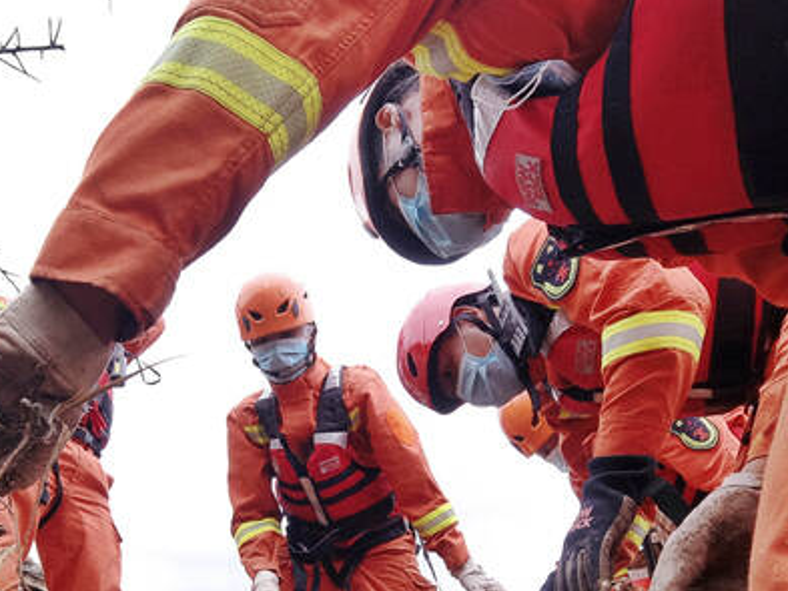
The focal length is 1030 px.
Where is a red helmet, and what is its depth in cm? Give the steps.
Position in the image: (434, 171)
Edges: (385, 71), (452, 261)
Size in pixels = sqrt((452 - 385)^2 + (261 - 71)^2) = 201 px
Real size: about 25.3 cm
Depth = focal length * real size / size in pixels = 1030 * 25.3 / 201 = 129.6 cm
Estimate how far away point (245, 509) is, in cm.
320.6
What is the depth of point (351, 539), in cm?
306.4
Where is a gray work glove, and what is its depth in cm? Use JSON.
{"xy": [15, 375], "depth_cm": 89.0}
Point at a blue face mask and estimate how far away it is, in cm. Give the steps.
Position in the image: (442, 225)
Edges: (394, 193), (482, 245)
Size in pixels = sqrt((482 - 394)^2 + (245 - 193)^2) = 102 px
Real size: about 12.9 cm
Depth = focal length * real size / size in pixels = 1030 * 12.9 / 102 = 130.3 cm
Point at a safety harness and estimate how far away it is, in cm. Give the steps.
Position in the image: (327, 495)
Edges: (327, 373), (345, 587)
Size in pixels = sqrt((345 - 327)^2 + (587 - 373)^2) = 215 px
Real size: about 64.7 cm
Depth = focal length * real size / size in pixels = 1030 * 64.7 / 215 = 310.0 cm
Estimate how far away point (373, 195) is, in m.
1.36
